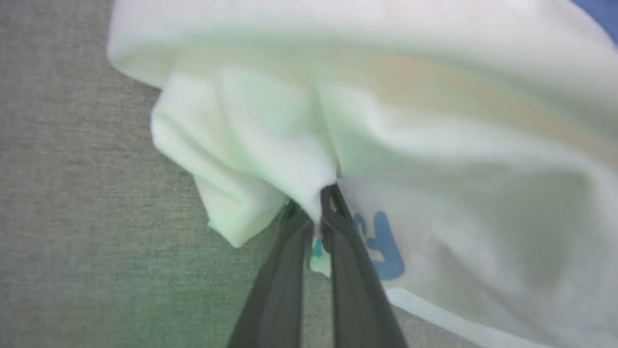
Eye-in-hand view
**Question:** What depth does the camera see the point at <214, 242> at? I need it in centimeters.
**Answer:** Around 9.6cm.

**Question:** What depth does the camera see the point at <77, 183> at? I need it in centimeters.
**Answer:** Around 8.6cm.

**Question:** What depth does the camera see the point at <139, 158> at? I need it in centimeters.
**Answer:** Around 9.1cm.

